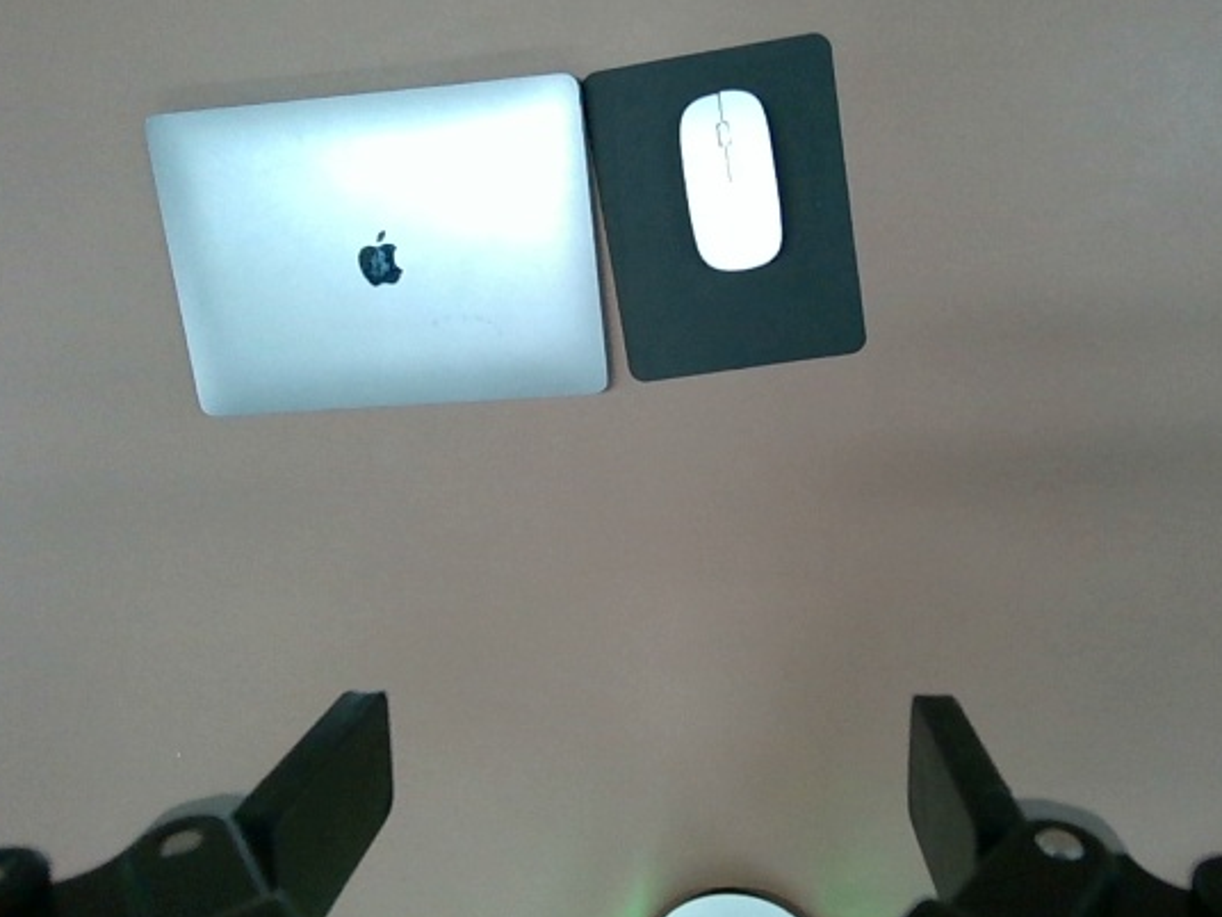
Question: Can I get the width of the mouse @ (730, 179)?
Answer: 5.6 centimetres

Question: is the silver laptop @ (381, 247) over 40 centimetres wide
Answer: no

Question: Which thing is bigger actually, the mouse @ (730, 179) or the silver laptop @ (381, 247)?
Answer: the silver laptop

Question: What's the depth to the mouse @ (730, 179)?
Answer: 57.3 centimetres

